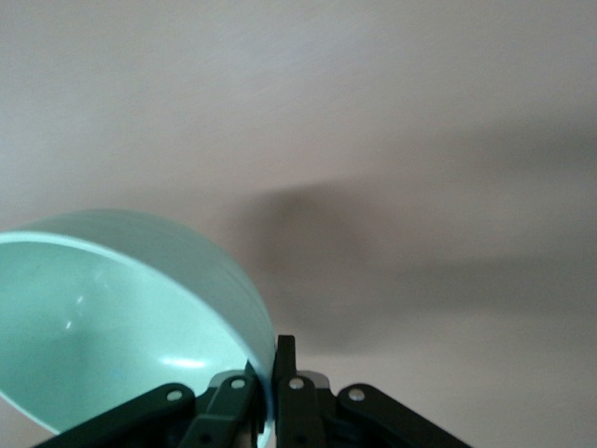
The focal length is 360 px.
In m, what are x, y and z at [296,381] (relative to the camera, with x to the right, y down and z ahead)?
(-0.002, 0.051, 0.118)

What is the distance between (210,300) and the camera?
0.355 ft

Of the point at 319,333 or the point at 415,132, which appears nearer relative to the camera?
the point at 415,132

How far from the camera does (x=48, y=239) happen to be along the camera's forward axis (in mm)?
103

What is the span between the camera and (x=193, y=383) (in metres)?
0.176

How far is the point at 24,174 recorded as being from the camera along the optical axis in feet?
0.999

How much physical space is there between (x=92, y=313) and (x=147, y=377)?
0.042 meters

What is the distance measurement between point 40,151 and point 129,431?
0.926ft

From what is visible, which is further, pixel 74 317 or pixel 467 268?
pixel 467 268

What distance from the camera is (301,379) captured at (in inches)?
4.72

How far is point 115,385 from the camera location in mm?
174

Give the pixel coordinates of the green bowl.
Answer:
(122, 318)

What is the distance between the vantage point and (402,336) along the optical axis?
25.5 cm

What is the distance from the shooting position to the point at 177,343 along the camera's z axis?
182 millimetres

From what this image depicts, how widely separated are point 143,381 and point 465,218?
0.650 ft

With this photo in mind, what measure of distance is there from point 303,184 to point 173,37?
124mm

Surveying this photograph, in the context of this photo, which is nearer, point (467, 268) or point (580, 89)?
point (580, 89)

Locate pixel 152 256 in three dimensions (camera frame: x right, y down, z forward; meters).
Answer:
(-0.044, 0.009, 0.107)
